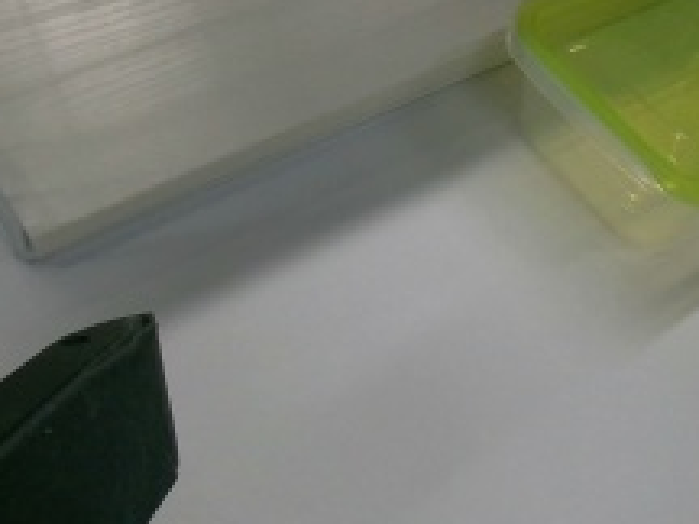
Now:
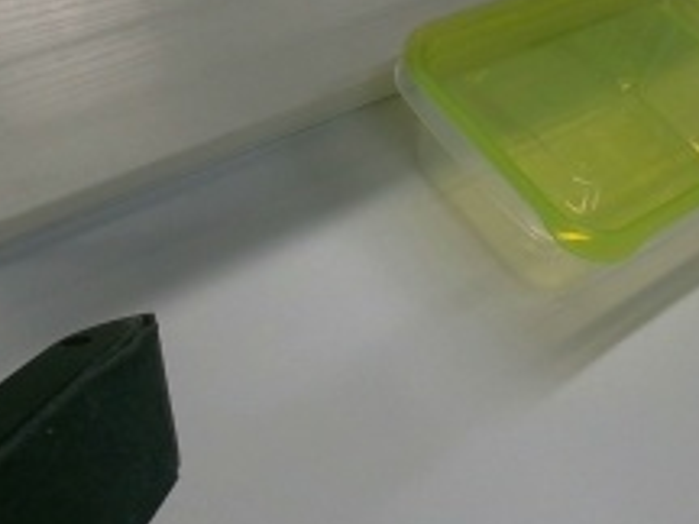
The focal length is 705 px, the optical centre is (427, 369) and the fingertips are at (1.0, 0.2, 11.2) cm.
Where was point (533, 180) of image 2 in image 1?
[641, 136]
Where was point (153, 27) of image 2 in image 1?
[207, 34]
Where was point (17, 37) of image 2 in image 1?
[80, 49]
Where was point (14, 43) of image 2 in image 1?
[77, 55]
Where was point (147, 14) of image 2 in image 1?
[201, 22]
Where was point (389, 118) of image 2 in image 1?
[495, 87]
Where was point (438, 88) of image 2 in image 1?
[548, 54]
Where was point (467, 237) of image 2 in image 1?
[565, 200]
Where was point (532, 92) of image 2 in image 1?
[630, 57]
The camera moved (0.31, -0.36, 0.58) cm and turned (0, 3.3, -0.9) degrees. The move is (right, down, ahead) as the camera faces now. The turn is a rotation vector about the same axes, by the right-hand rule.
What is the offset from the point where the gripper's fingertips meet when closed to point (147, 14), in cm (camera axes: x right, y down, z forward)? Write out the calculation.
Same point in image 1: (201, 22)
Lens distortion: small, but the point shifts too little to triangulate reliably
Estimated depth ~ 28.0 cm
Right of the camera ~ -11.2 cm
Down from the camera ~ -14.3 cm
Offset = (right, down, depth) - fingertips = (-11.2, -14.3, 28.0) - (1.0, 0.2, 11.2) = (-12.2, -14.5, 16.8) cm
Between the fingers? no
